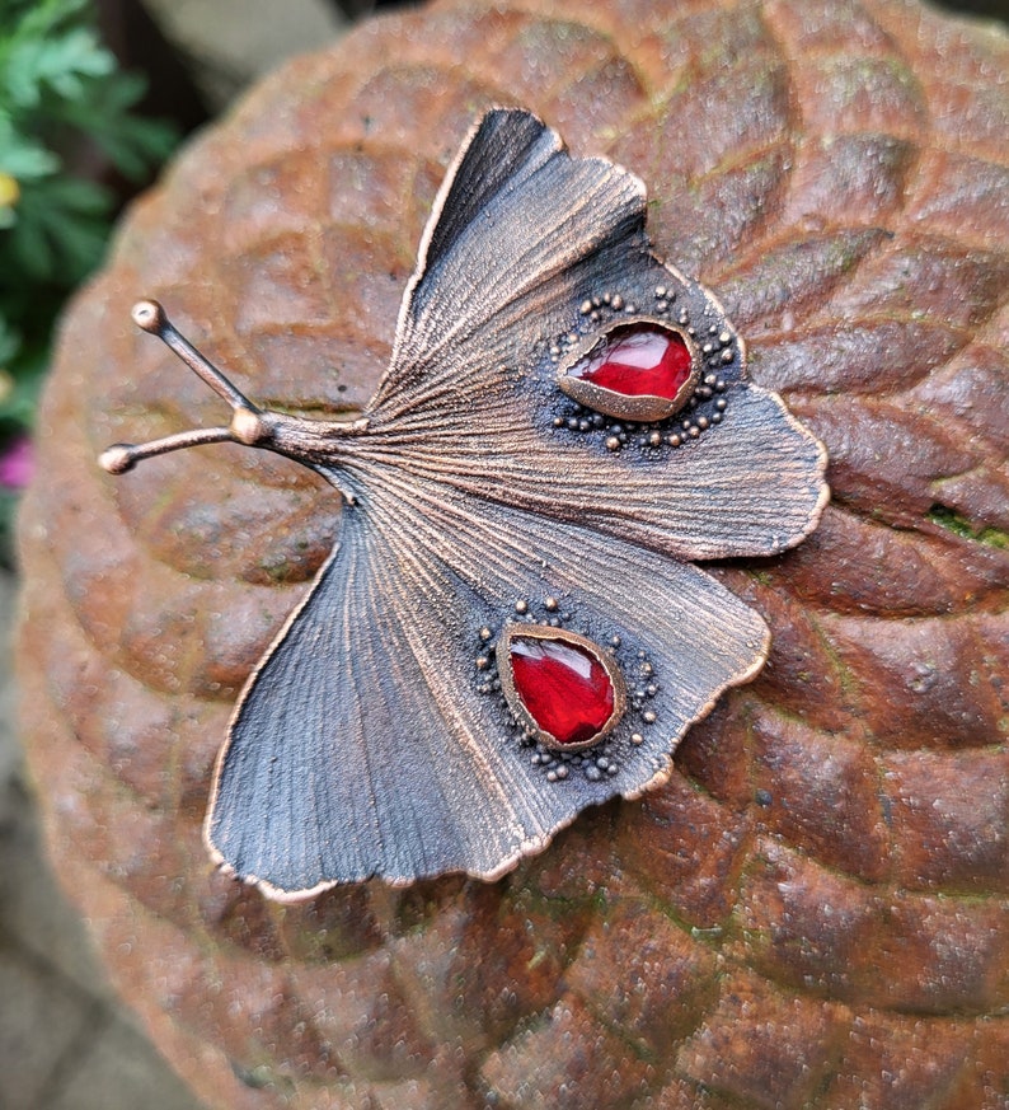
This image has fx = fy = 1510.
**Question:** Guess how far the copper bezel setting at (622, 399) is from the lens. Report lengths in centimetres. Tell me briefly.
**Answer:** Looks like 13.4cm.

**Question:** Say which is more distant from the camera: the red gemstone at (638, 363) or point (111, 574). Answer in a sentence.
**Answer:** My answer is point (111, 574).

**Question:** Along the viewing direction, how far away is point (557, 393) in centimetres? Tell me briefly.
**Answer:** About 13.7cm.

